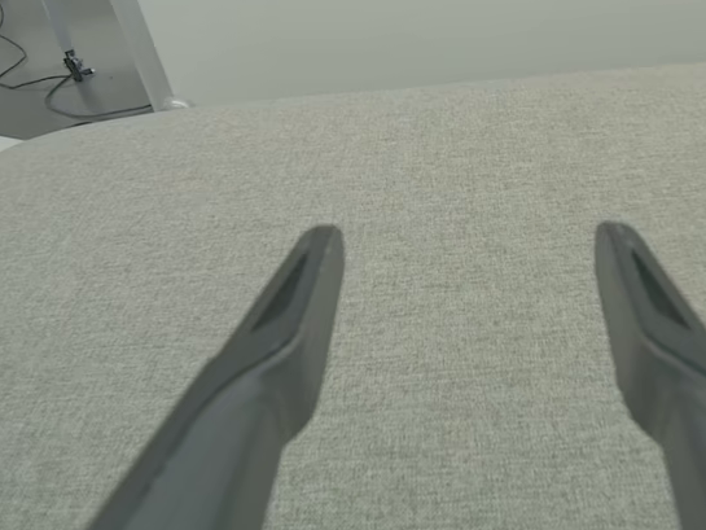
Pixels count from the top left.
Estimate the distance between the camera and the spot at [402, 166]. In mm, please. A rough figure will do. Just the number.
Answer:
297
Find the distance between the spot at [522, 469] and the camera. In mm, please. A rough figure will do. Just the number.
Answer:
176
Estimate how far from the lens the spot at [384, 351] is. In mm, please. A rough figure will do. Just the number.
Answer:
215
